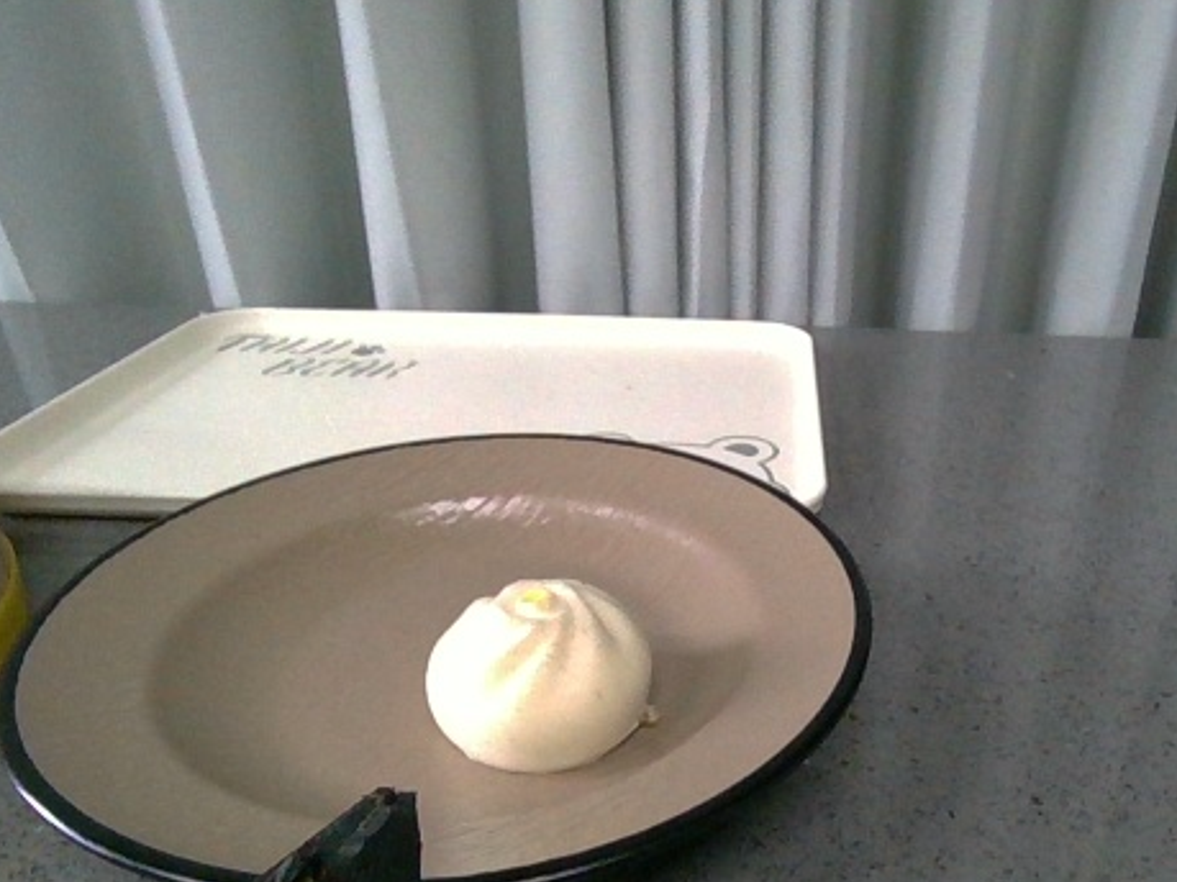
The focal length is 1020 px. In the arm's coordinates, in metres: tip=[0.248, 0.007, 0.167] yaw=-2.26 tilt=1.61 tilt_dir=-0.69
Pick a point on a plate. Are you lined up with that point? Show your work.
Plate: at (221, 683)
Where the gripper would land, going straight down: below the picture
Error right in the picture ≈ -0.153 m
Error up in the picture ≈ 0.164 m
Picture right, in the arm's axes = (cos(yaw), sin(yaw)) = (cos(-2.26), sin(-2.26)) = (-0.636, -0.772)
Picture up, in the arm's axes = (-sin(yaw), cos(yaw)) = (0.772, -0.636)
Move = error right * picture right + error up * picture up = -0.153 * (-0.636, -0.772) + 0.164 * (0.772, -0.636) = (0.224, 0.014) m
New position = tip + move = (0.248, 0.007) + (0.224, 0.014) = (0.472, 0.021) m
Distance to move = sqrt(0.224^2 + 0.014^2) = 0.224 m
Lined up (within 0.02 m)? 0.224 >= 0.02, so no
